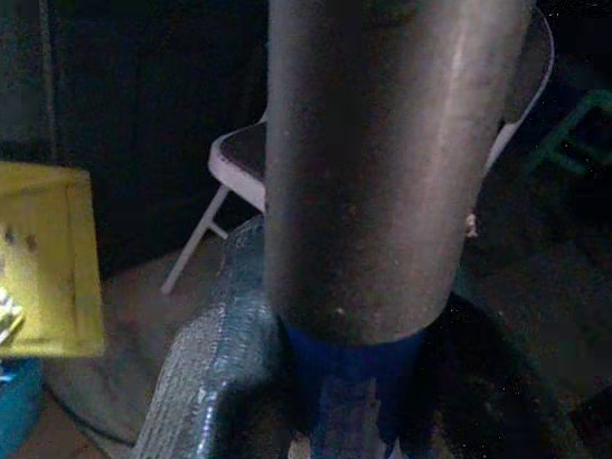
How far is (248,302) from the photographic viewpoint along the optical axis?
64 mm

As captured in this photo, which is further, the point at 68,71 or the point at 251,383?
the point at 68,71

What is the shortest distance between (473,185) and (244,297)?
34mm

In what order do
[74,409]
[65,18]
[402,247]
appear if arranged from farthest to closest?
[74,409], [65,18], [402,247]

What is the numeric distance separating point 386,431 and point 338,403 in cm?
1.3

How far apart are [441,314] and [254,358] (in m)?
0.027

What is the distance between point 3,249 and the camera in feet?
2.099

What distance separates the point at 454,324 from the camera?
6.4 centimetres

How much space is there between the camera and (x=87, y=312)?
0.662m

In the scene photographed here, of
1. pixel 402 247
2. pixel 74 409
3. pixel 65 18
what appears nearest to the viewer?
pixel 402 247

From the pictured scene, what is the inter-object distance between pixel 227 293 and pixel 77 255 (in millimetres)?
701

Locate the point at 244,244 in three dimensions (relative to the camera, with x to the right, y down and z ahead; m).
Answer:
(-0.010, 0.002, 0.074)

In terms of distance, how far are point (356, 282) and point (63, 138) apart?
0.799 meters

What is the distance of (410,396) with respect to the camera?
7.2 centimetres

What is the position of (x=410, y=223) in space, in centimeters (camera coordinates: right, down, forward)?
(1.2, -0.1, 5.2)

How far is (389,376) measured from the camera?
0.211 ft

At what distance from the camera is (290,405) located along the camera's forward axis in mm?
64

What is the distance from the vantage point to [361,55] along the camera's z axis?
4.8 centimetres

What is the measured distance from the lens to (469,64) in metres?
0.050

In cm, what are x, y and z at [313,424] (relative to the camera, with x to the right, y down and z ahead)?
(0.1, 3.0, 7.2)

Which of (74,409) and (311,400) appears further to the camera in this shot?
(74,409)

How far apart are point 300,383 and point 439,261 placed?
27 millimetres
